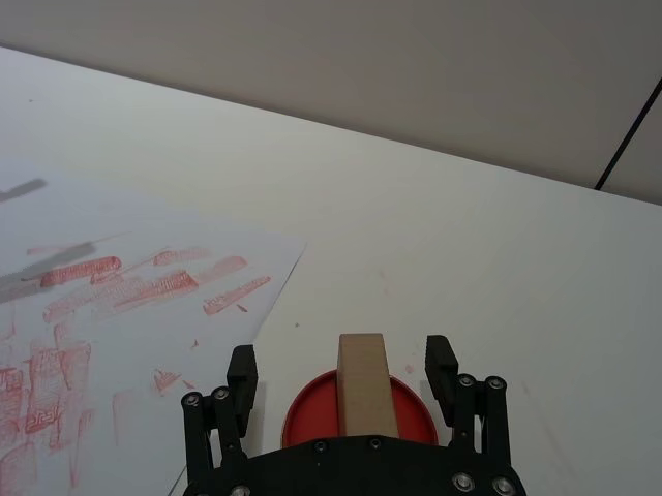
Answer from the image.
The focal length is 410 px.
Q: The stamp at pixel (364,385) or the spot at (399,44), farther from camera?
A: the spot at (399,44)
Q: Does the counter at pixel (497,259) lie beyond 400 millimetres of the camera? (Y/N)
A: N
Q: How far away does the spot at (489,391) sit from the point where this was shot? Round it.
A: 15 centimetres
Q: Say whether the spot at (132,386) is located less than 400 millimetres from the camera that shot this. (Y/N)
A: Y
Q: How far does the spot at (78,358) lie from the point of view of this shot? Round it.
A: 21 centimetres
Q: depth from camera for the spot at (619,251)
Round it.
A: 30 centimetres
